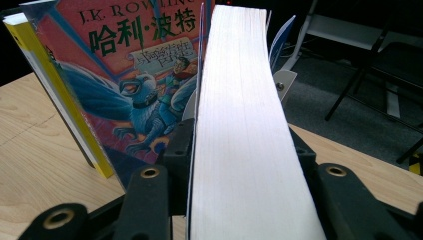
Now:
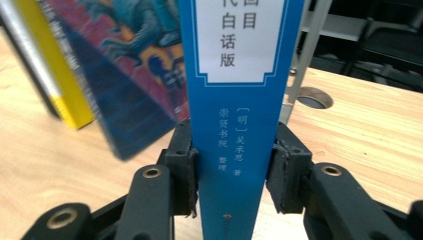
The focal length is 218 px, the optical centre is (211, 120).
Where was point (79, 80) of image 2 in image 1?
[111, 168]
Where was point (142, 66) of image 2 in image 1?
[150, 151]
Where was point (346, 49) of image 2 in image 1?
[362, 56]
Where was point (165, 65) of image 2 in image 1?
[165, 145]
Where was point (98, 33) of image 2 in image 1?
[123, 144]
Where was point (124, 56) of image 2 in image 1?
[138, 150]
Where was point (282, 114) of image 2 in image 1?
hidden
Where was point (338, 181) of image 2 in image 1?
on the gripper
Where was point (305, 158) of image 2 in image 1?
on the gripper
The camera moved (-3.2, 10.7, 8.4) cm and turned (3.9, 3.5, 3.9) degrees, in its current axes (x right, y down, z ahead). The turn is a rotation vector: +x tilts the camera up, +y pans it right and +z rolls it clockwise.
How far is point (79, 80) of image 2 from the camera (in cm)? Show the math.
Same point in image 1: (111, 168)
Lens distortion: small
Without the rotation = (111, 168) rotated by (-3.9, -3.5, -3.9) degrees = (97, 193)
Disparity in y = 193 − 80 = 113 px
Pixels from centre = 193 − 120 = 73 px
Depth = (focal length × move down − pixels from centre × move ahead) / disparity = (218 × 10.7 − 73 × 8.4) / 113 = (2332.6 − 613.2) / 113 = 1719.4 / 113 = 15.2 cm
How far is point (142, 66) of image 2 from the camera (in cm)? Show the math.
Same point in image 1: (150, 151)
Lens distortion: small
Without the rotation = (150, 151) rotated by (-3.9, -3.5, -3.9) degrees = (137, 172)
Disparity in y = 172 − 66 = 106 px
Pixels from centre = 172 − 120 = 52 px
Depth = (focal length × move down − pixels from centre × move ahead) / disparity = (218 × 10.7 − 52 × 8.4) / 106 = (2332.6 − 436.8) / 106 = 1895.8 / 106 = 17.9 cm
